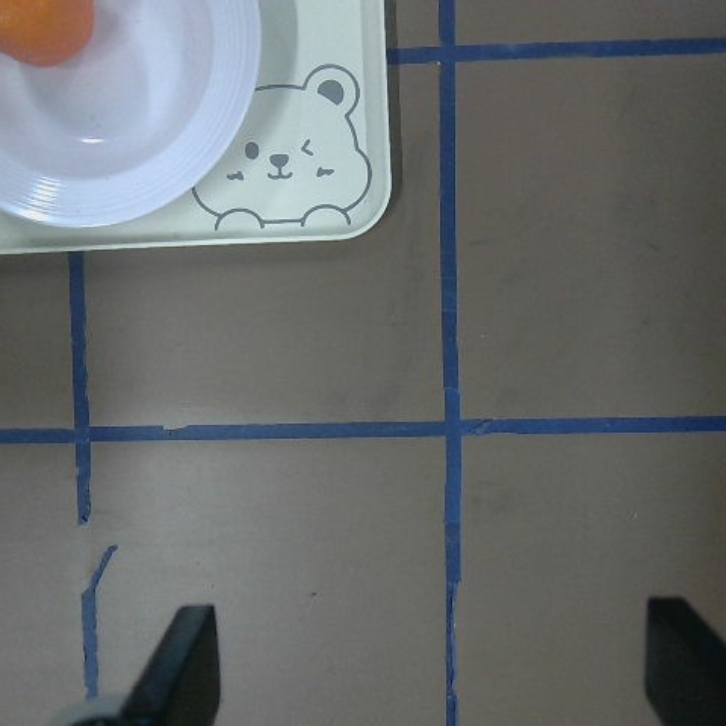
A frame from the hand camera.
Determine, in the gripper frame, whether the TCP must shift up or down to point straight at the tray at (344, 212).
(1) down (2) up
(2)
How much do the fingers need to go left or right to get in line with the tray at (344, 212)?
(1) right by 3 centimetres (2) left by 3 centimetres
(2)
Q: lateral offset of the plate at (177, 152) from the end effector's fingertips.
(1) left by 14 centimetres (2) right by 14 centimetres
(1)
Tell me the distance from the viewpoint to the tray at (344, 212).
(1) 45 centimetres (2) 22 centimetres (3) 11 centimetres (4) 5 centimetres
(1)
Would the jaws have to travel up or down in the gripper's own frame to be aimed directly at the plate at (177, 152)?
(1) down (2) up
(2)
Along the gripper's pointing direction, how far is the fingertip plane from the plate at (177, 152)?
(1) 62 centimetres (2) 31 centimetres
(2)
